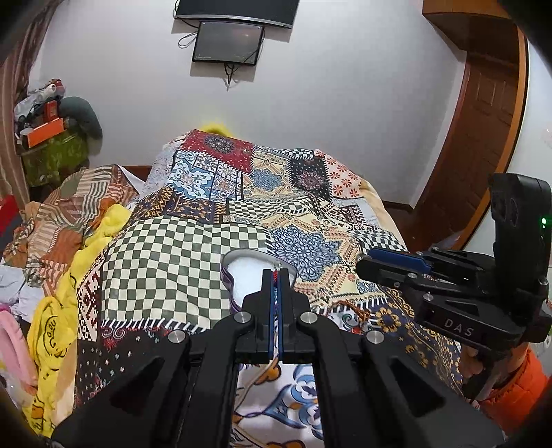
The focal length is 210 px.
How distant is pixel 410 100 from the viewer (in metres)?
1.317

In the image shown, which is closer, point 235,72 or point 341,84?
point 235,72

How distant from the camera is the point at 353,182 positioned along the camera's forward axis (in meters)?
0.748

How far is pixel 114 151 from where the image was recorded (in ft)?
3.848

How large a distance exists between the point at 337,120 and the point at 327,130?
109 millimetres

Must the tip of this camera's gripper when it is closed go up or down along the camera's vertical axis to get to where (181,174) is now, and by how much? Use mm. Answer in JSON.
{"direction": "up", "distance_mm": 153}

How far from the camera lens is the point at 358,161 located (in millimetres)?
1644

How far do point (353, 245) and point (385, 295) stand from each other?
0.364 ft

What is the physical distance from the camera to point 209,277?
10.82 inches

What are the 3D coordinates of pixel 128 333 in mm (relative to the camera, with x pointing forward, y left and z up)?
(174, 169, -127)

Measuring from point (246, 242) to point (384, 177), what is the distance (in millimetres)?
1862

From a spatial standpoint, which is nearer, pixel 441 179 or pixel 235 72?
pixel 235 72

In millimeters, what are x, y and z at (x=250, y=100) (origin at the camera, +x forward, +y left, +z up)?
(1216, 167, 792)

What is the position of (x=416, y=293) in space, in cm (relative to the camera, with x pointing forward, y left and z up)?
(10.9, -9.0, -4.6)

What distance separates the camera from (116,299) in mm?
204

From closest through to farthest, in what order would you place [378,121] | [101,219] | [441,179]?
[101,219] → [378,121] → [441,179]

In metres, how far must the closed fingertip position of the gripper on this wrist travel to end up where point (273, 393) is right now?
0.126

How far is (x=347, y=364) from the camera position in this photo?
0.176 feet

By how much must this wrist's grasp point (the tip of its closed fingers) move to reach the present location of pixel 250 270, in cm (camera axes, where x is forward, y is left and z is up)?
(14.9, 3.5, -3.0)

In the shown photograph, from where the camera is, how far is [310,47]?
1.027 metres

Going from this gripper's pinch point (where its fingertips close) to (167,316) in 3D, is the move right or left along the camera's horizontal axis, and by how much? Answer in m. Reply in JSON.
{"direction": "left", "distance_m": 0.122}

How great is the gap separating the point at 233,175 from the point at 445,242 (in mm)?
1706

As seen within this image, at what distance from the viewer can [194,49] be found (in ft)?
2.858

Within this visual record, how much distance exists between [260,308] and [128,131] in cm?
161.5

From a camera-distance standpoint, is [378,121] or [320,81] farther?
[378,121]

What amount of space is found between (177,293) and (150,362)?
0.646 ft

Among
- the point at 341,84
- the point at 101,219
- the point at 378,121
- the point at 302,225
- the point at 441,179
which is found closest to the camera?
the point at 302,225
